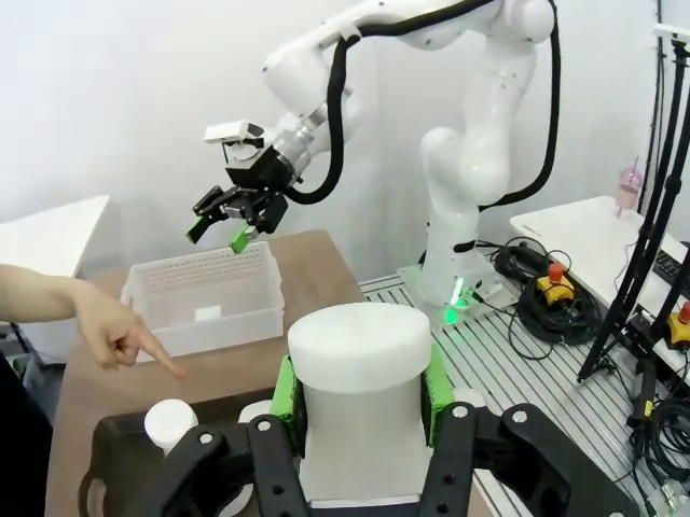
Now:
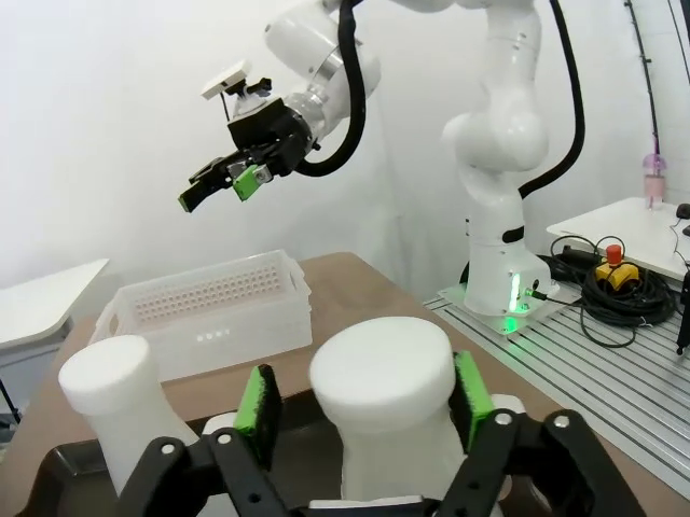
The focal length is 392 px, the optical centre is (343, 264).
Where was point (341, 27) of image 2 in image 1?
[330, 86]
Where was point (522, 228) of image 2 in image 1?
[473, 242]
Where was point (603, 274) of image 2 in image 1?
[542, 286]
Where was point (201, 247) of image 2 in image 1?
[195, 186]
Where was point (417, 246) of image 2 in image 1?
[397, 196]
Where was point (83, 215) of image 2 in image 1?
[86, 155]
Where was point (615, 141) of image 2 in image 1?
[610, 126]
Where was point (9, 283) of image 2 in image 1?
[14, 217]
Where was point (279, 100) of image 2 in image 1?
[270, 148]
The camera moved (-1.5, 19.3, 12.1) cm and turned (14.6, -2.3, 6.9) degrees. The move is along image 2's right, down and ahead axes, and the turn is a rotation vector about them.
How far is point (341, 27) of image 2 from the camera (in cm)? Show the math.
Same point in image 1: (330, 86)
Lens distortion: too large to triangulate
Depth ≈ 45.5 cm
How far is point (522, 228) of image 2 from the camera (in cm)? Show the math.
Same point in image 1: (473, 242)
Lens distortion: too large to triangulate
Depth ≈ 70.8 cm
